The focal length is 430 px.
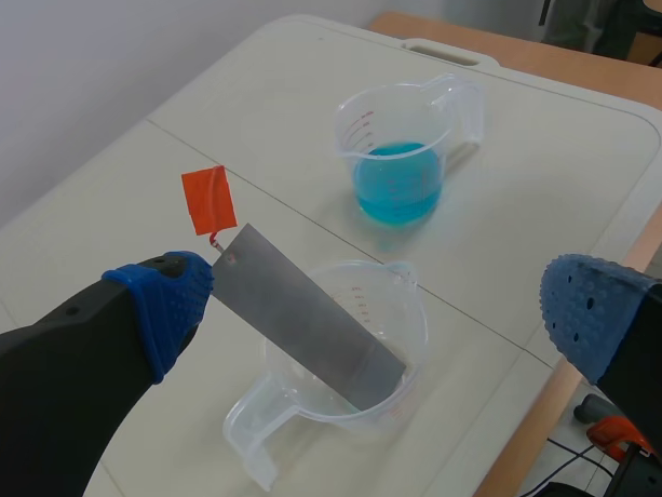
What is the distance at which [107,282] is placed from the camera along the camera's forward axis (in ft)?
0.286

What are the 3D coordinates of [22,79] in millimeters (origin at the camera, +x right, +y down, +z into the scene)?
(-400, -219, 556)

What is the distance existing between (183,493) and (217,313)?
135 millimetres

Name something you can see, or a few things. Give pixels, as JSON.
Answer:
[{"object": "plate", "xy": [302, 320]}]

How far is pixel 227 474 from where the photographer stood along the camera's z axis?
0.282m

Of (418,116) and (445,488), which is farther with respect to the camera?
(418,116)

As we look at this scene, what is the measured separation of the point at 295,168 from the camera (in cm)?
43.8

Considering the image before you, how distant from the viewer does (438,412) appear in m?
0.276

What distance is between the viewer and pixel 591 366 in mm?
91

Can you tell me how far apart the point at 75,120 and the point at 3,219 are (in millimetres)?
174

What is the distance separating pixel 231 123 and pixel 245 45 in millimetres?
167

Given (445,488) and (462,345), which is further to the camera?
(462,345)

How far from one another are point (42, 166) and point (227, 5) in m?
0.391

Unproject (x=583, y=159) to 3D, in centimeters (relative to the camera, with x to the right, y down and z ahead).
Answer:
(21.8, -7.7, 36.3)

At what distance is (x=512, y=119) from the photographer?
40.9 centimetres

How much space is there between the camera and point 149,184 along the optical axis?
47.7 cm

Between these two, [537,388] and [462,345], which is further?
[462,345]

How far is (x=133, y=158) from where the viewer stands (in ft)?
1.673
